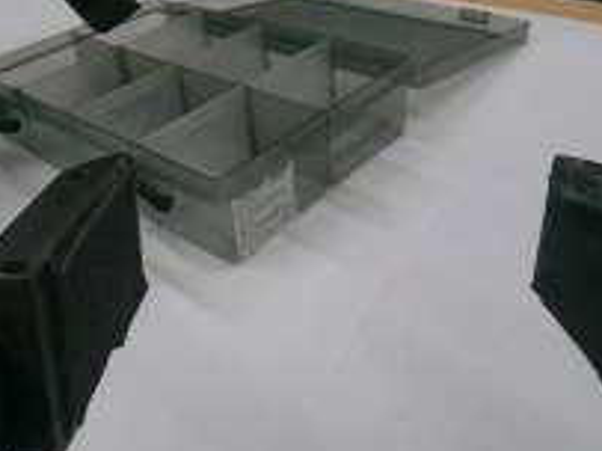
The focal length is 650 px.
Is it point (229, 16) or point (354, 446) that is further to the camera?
point (229, 16)

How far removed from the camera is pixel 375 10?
45.8cm

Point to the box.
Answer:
(212, 96)

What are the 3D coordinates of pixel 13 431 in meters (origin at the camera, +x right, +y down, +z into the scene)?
(-0.032, 0.023, 0.073)

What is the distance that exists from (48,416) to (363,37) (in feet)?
1.26

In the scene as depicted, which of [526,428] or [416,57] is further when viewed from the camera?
[416,57]

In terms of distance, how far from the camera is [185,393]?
210mm

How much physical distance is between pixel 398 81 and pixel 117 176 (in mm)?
227

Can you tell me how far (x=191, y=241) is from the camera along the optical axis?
0.27 meters

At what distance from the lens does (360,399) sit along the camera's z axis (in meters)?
0.20

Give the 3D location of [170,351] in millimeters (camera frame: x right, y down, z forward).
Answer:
(-45, 43, 224)

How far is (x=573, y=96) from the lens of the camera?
34.4cm

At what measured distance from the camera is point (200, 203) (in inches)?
9.74

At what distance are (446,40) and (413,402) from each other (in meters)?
0.28

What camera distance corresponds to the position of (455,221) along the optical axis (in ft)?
0.88

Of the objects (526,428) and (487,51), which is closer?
(526,428)

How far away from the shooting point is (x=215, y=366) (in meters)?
0.22

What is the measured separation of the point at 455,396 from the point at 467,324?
30mm
